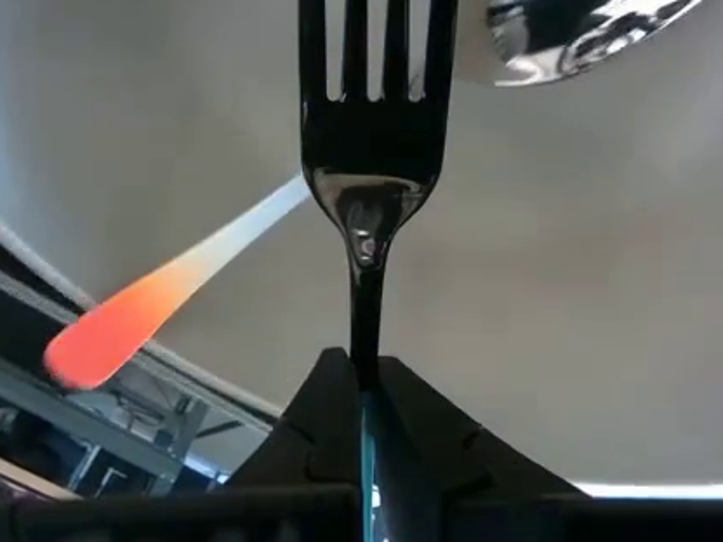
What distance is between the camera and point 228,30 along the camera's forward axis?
13.5cm

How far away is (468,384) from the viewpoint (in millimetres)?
140

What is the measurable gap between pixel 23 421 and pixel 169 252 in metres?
2.948

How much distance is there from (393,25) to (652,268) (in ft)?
0.254

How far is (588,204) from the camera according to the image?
5.49 inches

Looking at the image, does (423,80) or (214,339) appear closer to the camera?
(423,80)

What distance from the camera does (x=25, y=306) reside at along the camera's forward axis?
7.749 feet

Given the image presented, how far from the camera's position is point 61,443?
8.546ft

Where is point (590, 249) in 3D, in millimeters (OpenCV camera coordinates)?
(54, -5, 137)

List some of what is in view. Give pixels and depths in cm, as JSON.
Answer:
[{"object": "metal fork", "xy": [371, 120], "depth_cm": 9.5}, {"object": "shiny spoon", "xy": [593, 14], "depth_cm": 10.0}]

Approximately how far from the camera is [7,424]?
2.491 meters

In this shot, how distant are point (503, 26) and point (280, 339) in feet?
0.291

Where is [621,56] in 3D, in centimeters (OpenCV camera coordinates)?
(5.1, -4.3, 11.6)

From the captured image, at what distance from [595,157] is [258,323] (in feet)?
0.300

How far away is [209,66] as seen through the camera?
5.41 inches

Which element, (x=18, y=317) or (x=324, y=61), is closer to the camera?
(x=324, y=61)

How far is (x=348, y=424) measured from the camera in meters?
0.075

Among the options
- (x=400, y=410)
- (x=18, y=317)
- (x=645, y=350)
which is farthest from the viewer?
(x=18, y=317)
